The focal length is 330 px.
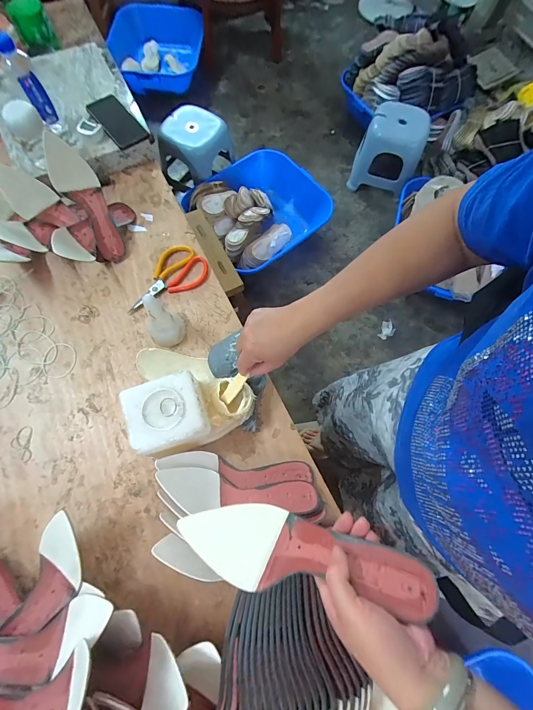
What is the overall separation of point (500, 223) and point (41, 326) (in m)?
0.758

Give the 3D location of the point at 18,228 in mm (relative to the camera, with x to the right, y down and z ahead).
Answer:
(-488, -250, 640)

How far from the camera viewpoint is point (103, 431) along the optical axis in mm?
595

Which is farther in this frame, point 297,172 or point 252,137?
point 252,137

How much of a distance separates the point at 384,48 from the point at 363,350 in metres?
1.504

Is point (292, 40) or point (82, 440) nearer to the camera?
point (82, 440)

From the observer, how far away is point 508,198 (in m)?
0.273

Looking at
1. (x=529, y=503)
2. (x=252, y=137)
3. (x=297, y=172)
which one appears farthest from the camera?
(x=252, y=137)

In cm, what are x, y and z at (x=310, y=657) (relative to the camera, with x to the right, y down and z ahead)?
(6.0, 41.0, 44.0)

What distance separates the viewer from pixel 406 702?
0.249 m

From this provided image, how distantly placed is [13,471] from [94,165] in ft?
2.229

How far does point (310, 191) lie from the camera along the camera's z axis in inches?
63.71

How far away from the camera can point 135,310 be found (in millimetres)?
672

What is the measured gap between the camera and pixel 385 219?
1.596 metres

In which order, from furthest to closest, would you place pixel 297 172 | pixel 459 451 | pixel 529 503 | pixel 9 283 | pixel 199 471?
pixel 297 172
pixel 9 283
pixel 199 471
pixel 459 451
pixel 529 503

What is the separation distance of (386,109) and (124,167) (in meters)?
1.356

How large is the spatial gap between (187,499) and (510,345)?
0.457m

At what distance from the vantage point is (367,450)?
723 mm

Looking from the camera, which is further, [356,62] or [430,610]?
[356,62]

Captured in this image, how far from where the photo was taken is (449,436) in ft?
0.929

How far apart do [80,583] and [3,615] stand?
117 millimetres

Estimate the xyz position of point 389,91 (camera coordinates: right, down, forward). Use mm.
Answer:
(612, -1311, 1614)

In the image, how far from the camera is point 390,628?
0.882ft
